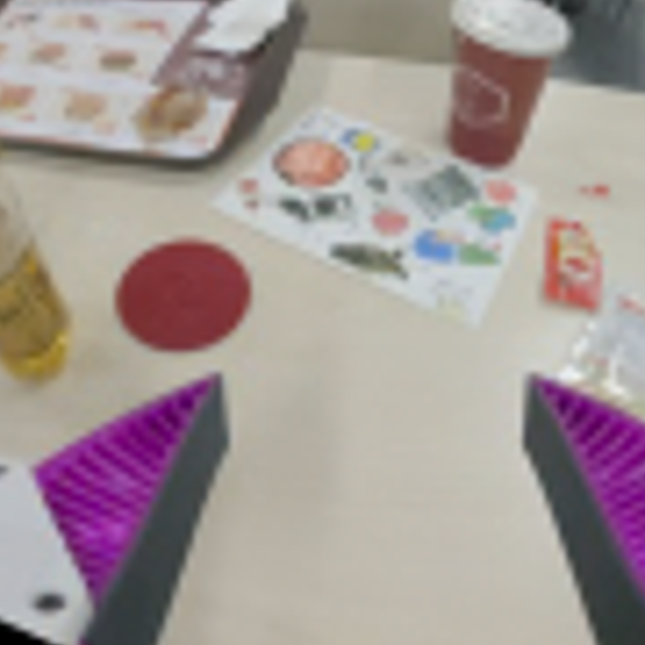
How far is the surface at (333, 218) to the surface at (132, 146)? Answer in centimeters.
Around 18.0 cm, point to point.
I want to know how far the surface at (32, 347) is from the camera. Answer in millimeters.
That's 328 mm.
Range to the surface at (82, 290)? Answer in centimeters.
Looks like 40.5 cm.
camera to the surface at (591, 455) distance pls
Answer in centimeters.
Close to 11.4 cm.
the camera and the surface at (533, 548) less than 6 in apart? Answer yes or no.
No
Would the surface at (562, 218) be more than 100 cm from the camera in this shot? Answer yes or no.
No
